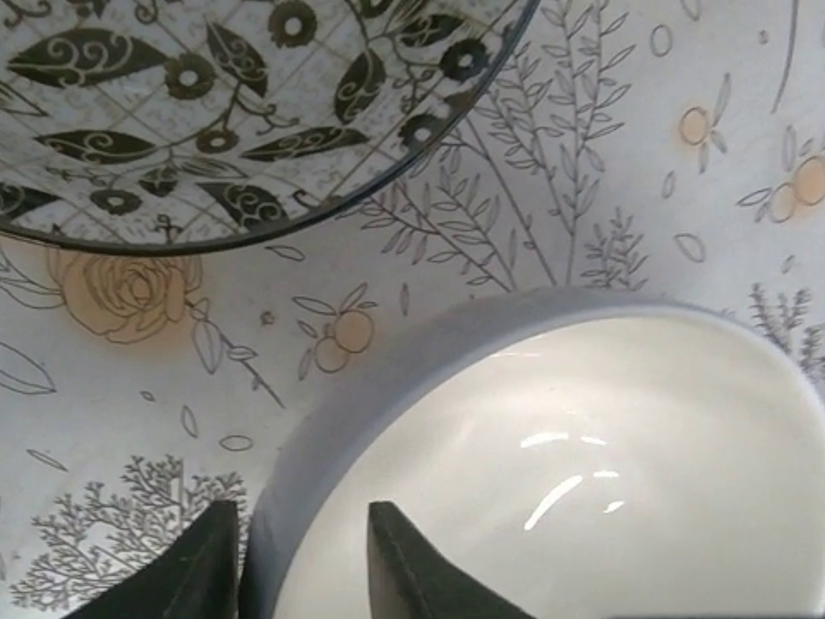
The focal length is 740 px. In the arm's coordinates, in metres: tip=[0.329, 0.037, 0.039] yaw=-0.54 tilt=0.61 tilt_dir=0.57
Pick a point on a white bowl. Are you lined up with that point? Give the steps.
White bowl: at (589, 431)
Spot straight below the gripper: (272, 454)
Offset right in the image: about 0.063 m
Offset up in the image: about 0.011 m
Image right, in the arm's axes = (cos(yaw), sin(yaw)) = (cos(-0.54), sin(-0.54)) = (0.858, -0.514)
Image up, in the arm's axes = (-sin(yaw), cos(yaw)) = (0.514, 0.858)
Move = offset right * image right + offset up * image up = 0.063 * (0.858, -0.514) + 0.011 * (0.514, 0.858) = (0.060, -0.023) m
Target = tip + move = (0.329, 0.037) + (0.060, -0.023) = (0.389, 0.014) m
Distance to move = sqrt(0.060^2 + (-0.023)^2) = 0.064 m
Lined up (within 0.02 m)? 0.064 >= 0.02, so no
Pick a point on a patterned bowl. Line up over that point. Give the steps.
Patterned bowl: at (124, 124)
Spot straight below the gripper: (272, 454)
Offset right in the image: about -0.029 m
Offset up in the image: about 0.072 m
Image right, in the arm's axes = (cos(yaw), sin(yaw)) = (cos(-0.54), sin(-0.54)) = (0.858, -0.514)
Image up, in the arm's axes = (-sin(yaw), cos(yaw)) = (0.514, 0.858)
Move = offset right * image right + offset up * image up = -0.029 * (0.858, -0.514) + 0.072 * (0.514, 0.858) = (0.012, 0.077) m
Target = tip + move = (0.329, 0.037) + (0.012, 0.077) = (0.341, 0.114) m
Distance to move = sqrt(0.012^2 + 0.077^2) = 0.078 m
Lined up already (within 0.02 m)? 0.078 >= 0.02, so no
